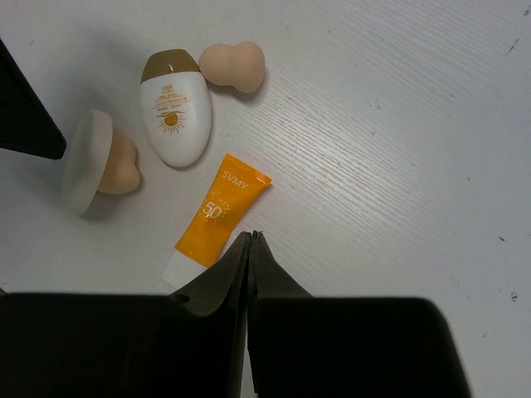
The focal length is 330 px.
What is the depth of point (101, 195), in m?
0.30
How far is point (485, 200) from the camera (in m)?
0.25
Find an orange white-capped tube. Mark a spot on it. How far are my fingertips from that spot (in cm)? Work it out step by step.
Where the fingertips would meet: at (251, 240), depth ≈ 14.9 cm
Orange white-capped tube: at (238, 184), depth ≈ 26.2 cm
Forward = object depth - fingertip depth = 26.2 - 14.9 = 11.3 cm
Right of the fingertips ≈ -1.6 cm
Down from the fingertips ≈ -3.2 cm
Total distance = √(forward² + right² + down²) = √(11.3² + (-1.6)² + (-3.2)²) = 11.9 cm
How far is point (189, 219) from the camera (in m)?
0.28
